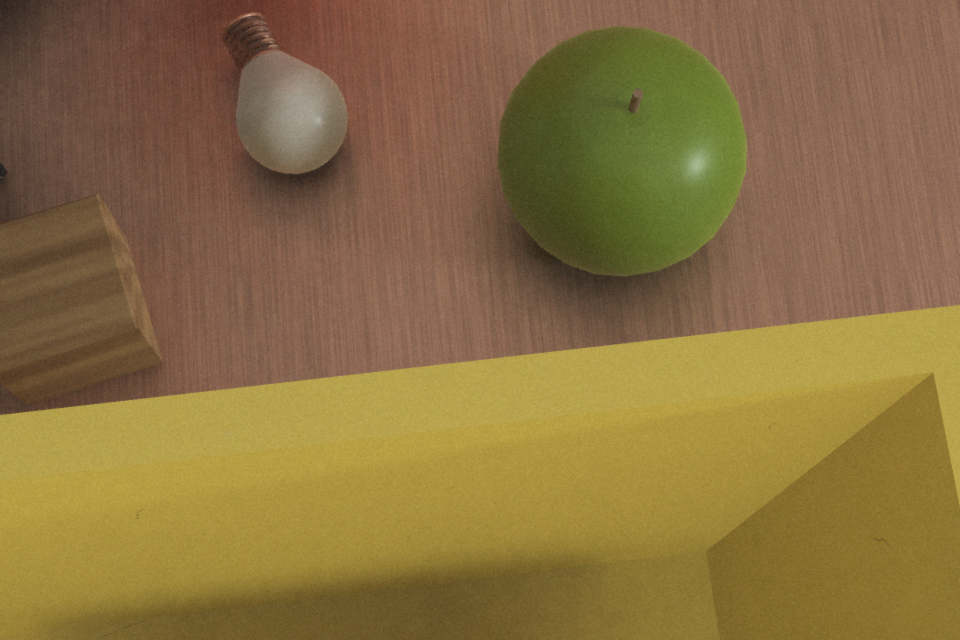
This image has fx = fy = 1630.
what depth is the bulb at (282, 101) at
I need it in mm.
446mm
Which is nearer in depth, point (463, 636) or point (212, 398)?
point (212, 398)
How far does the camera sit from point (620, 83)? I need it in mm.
416mm
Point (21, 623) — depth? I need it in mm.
411mm
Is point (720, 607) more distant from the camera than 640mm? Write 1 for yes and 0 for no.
0
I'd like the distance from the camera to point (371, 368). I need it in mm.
459mm
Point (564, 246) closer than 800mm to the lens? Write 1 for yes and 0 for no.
1
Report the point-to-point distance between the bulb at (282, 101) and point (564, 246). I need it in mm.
88mm
